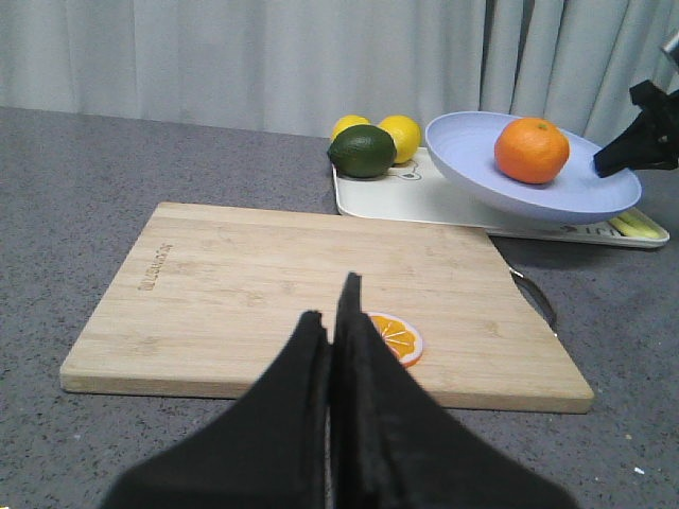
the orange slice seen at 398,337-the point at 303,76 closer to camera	the orange slice seen at 398,337
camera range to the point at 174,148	70.0 cm
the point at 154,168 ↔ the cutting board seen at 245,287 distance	30.9 cm
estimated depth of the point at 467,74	78.5 cm
